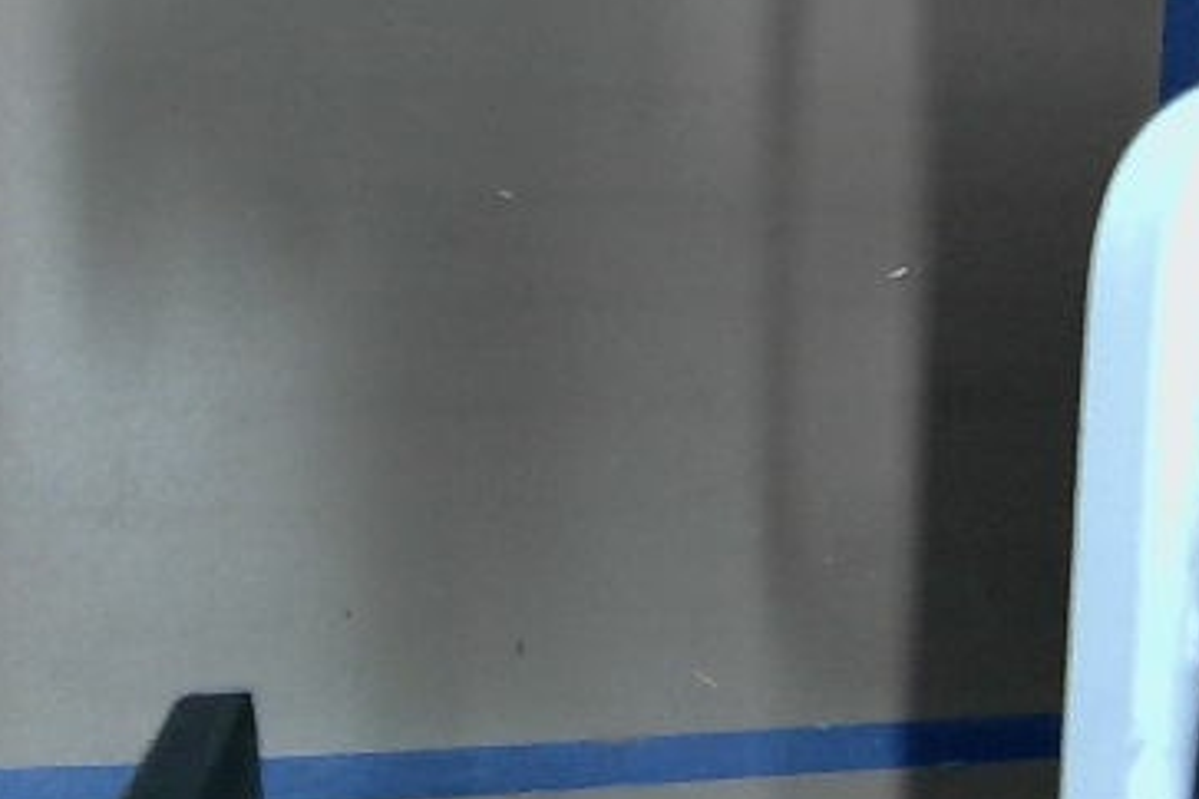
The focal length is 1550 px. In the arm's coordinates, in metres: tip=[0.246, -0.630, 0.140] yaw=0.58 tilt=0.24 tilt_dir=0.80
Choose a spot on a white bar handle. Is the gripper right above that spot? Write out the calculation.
White bar handle: pixel (1194, 179)
Where the gripper would land: (487, 330)
Gap right in the picture ≈ 0.061 m
Gap up in the picture ≈ 0.042 m
Picture right, in the arm's axes = (cos(yaw), sin(yaw)) = (cos(0.58), sin(0.58)) = (0.836, 0.548)
Picture up, in the arm's axes = (-sin(yaw), cos(yaw)) = (-0.548, 0.836)
Move = gap right · picture right + gap up · picture up = 0.061 · (0.836, 0.548) + 0.042 · (-0.548, 0.836) = (0.028, 0.069) m
Target = tip + move = (0.246, -0.630) + (0.028, 0.069) = (0.274, -0.561) m
Length of the move = √(0.028² + 0.069²) = 0.074 m
Lined up (within 0.02 m)? 0.074 ≥ 0.02, so no
